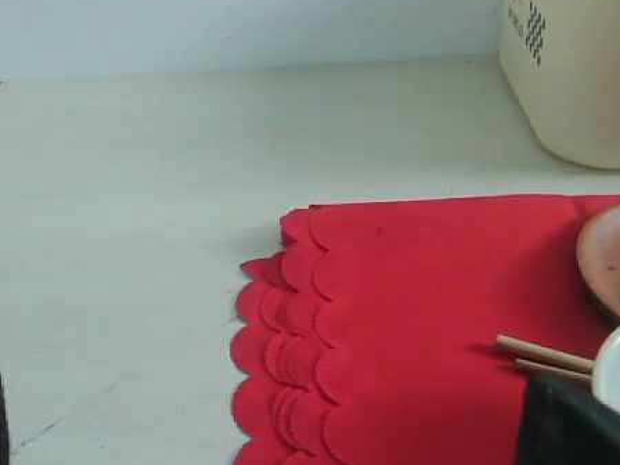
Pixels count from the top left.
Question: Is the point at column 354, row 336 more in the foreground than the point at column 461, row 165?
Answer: Yes.

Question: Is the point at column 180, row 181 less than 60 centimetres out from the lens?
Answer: Yes.

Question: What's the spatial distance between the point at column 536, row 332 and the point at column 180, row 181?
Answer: 24.2 centimetres.

